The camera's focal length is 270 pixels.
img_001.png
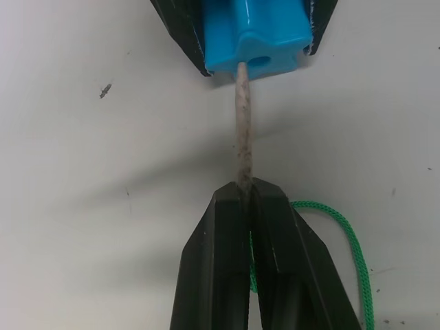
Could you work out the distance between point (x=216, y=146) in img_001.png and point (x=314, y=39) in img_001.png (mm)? approximately 52 millimetres
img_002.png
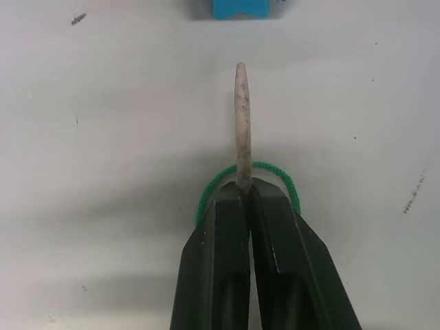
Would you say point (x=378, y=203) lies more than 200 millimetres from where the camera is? no
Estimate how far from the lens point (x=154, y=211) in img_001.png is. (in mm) approximately 120 millimetres
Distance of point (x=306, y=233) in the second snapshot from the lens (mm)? approximately 68 millimetres
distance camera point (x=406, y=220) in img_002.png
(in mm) approximately 105 millimetres
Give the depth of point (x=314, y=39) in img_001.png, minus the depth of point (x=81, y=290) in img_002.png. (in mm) -22 millimetres
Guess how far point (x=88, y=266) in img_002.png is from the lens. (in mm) approximately 111 millimetres
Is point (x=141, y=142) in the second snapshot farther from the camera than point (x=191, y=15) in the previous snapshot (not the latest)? yes
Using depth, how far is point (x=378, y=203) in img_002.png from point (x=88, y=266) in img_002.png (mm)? approximately 121 millimetres
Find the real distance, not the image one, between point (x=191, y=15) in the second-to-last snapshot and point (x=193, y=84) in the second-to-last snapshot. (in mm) approximately 34 millimetres
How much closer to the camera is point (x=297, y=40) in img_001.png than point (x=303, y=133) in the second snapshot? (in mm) 27 millimetres
